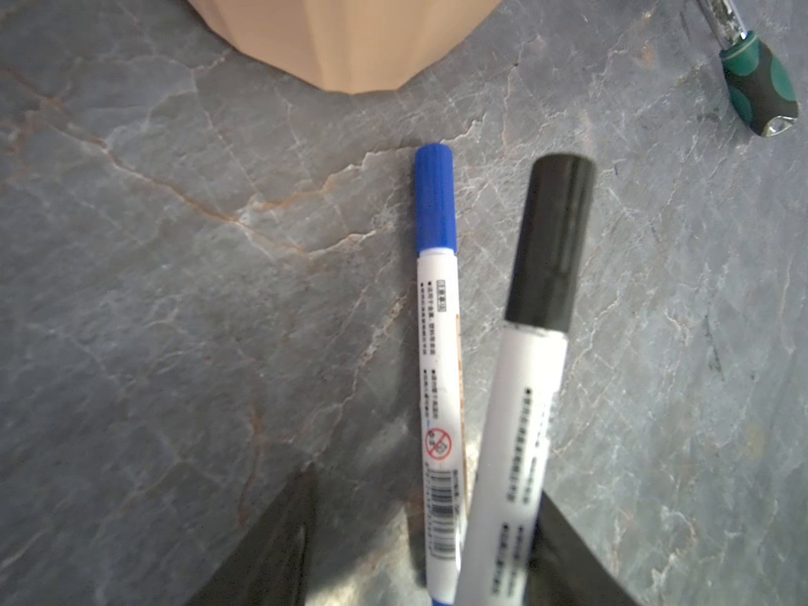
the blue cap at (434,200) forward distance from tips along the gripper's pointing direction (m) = 0.05
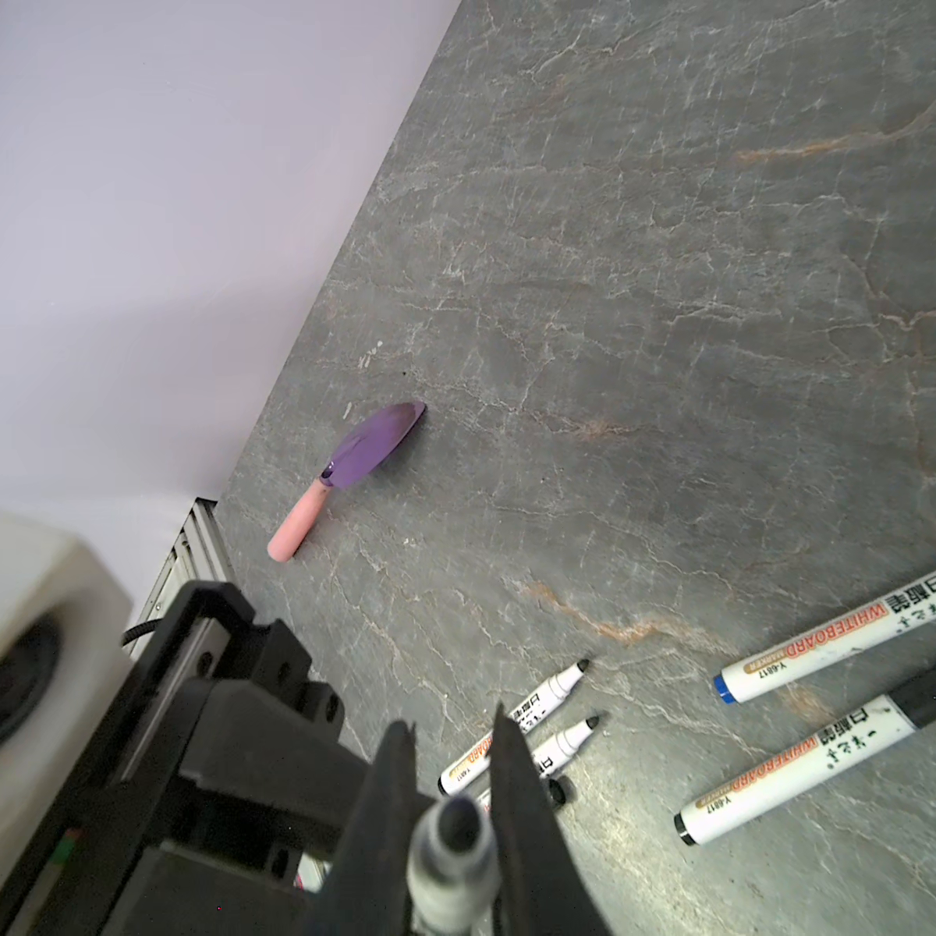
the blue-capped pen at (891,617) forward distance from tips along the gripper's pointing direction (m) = 0.09
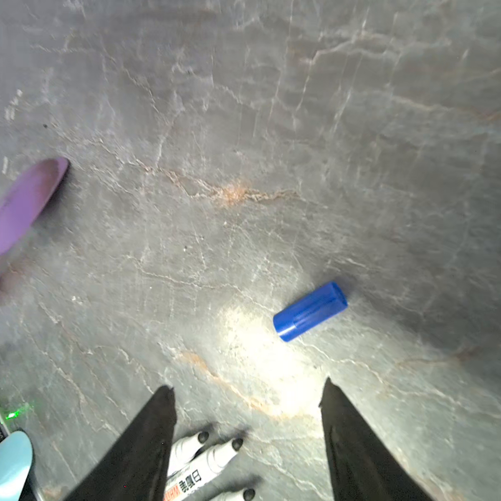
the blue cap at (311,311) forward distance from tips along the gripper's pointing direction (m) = 0.04
